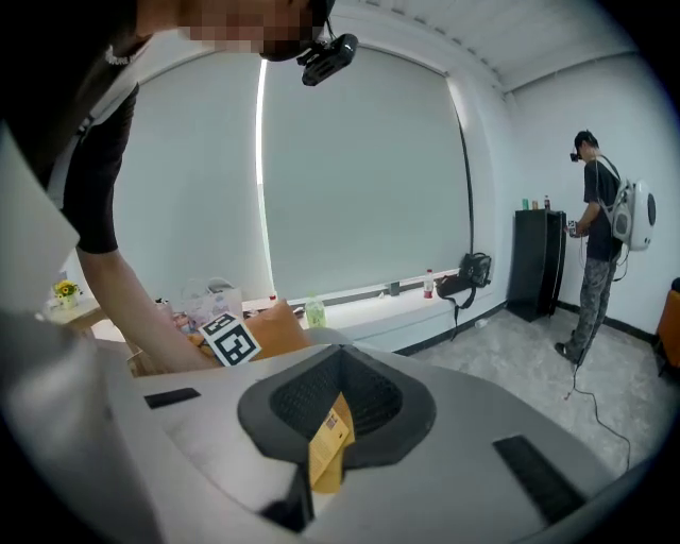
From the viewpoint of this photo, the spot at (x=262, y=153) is 74.0 cm away.
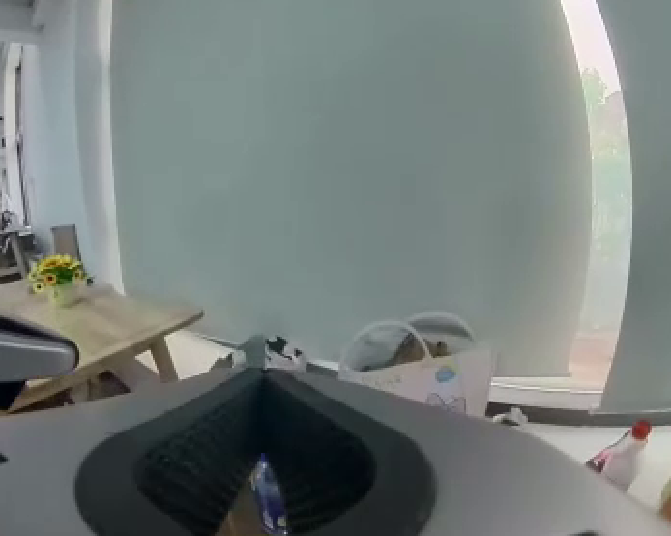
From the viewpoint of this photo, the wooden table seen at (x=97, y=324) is 59.1 cm away.
